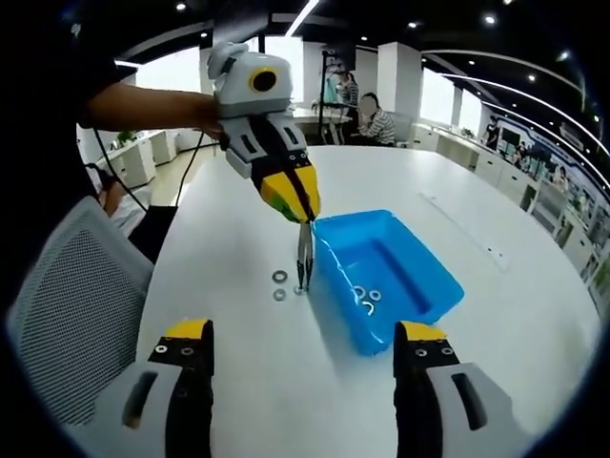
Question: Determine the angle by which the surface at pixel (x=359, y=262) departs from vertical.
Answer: Roughly 89 degrees

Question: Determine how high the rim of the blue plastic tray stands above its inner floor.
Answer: Roughly 5.0 centimeters

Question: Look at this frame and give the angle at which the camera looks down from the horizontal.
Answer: Roughly 37 degrees

